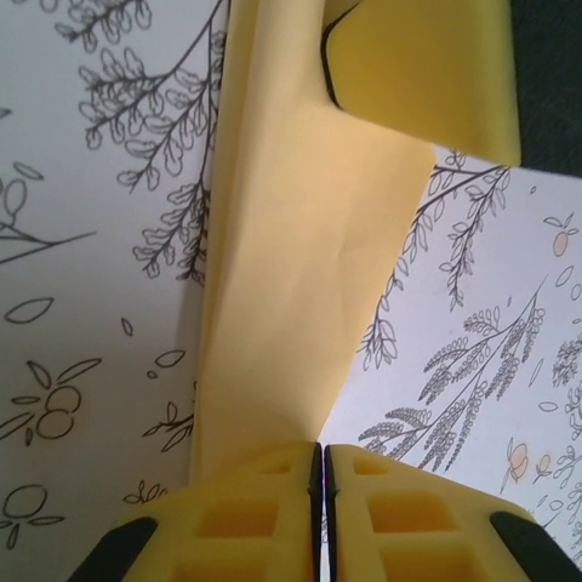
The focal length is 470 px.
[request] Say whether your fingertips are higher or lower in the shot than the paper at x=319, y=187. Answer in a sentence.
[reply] In the shot, the fingertips appear lower than the paper at x=319, y=187.
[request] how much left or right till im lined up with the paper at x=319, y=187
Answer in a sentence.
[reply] The side-to-side move that centers the gripper on the paper at x=319, y=187 is 0.1 cm left.
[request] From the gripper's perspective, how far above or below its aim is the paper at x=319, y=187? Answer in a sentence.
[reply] In the gripper's frame, the paper at x=319, y=187 sits relative to its pointing line, up or down, at 4.9 cm up.
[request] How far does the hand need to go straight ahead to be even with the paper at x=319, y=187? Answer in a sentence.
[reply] Ignoring sideways offset, the paper at x=319, y=187 is ahead of the fingertips along the gripper's axis by 2.5 cm.
